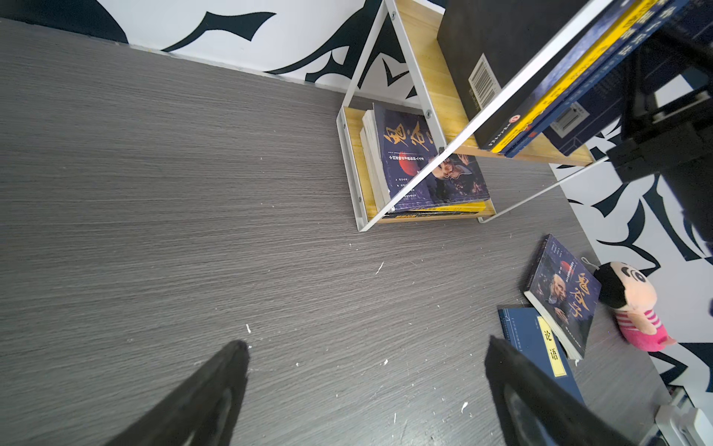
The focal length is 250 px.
(1) Point (125, 367) — depth, in millimetres?
Solution: Point (125, 367) sits about 230 millimetres away.
(2) Work out how far point (631, 294) is from point (101, 235). Use millimetres.
Solution: It's about 904 millimetres.
(3) Say which is more distant from the camera: point (70, 288) or point (80, 48).
Solution: Point (80, 48) is further.
